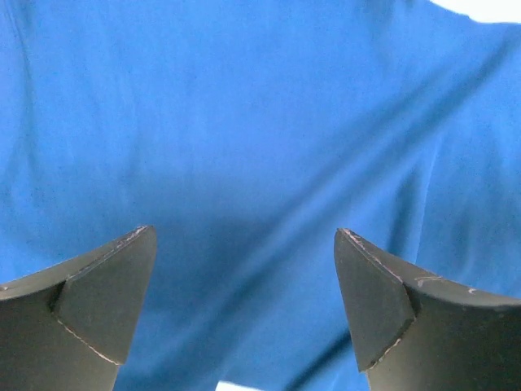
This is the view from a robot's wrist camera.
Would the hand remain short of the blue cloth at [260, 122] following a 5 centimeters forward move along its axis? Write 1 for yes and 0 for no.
1

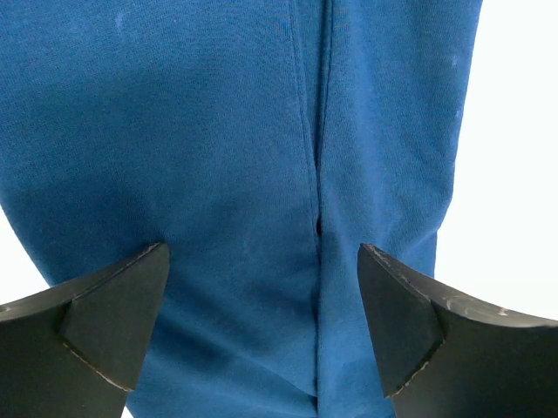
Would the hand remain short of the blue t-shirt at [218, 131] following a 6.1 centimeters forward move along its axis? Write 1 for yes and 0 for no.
0

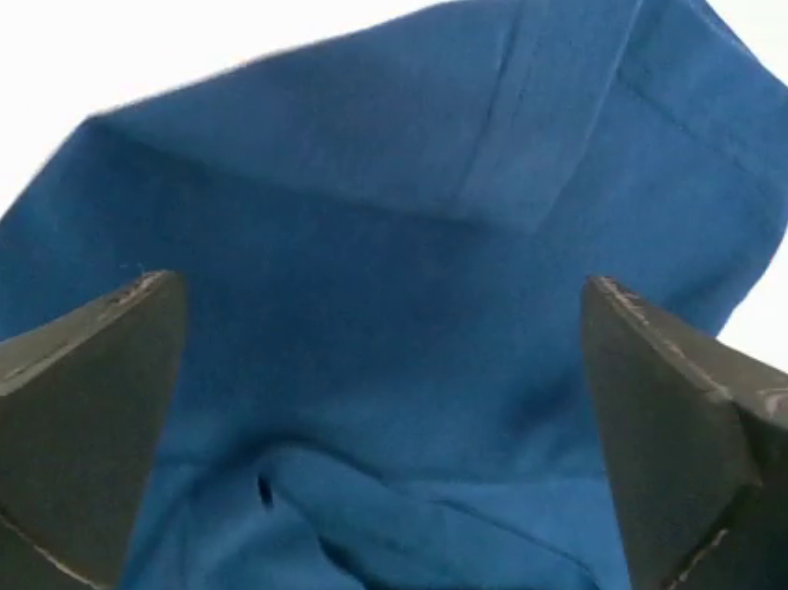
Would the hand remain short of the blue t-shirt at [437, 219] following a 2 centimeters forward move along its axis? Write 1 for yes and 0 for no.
1

